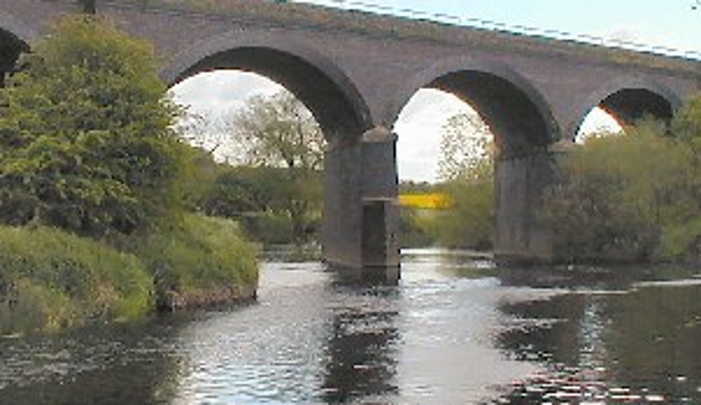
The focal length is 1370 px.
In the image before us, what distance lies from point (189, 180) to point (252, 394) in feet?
47.7

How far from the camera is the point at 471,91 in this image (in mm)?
50304

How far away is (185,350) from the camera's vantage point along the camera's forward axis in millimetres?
19546

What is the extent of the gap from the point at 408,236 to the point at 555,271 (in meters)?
29.7

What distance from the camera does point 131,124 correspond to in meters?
28.2

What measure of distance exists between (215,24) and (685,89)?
23.5 meters

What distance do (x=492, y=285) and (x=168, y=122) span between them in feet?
35.5

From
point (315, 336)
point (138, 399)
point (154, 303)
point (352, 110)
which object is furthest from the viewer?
point (352, 110)

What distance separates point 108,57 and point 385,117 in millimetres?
15950

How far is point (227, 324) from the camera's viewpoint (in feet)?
77.7

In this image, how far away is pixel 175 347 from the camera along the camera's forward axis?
19.8 meters

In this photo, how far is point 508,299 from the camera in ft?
99.0

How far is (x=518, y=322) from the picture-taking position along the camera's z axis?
24285mm

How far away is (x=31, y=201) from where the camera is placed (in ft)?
87.3

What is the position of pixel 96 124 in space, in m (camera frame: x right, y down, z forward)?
(-5.21, -1.60, 27.99)

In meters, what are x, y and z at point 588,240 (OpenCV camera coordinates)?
(8.68, 1.40, 50.29)

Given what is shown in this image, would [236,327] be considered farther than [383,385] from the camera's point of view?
Yes

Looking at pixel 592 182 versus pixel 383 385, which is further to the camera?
pixel 592 182

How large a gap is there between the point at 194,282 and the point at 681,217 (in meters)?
24.4

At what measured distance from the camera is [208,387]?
15682mm

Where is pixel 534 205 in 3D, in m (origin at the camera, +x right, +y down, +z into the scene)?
(6.85, 0.13, 51.16)

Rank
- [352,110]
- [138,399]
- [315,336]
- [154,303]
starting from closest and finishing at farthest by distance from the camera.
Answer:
[138,399] < [315,336] < [154,303] < [352,110]

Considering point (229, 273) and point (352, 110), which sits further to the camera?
point (352, 110)
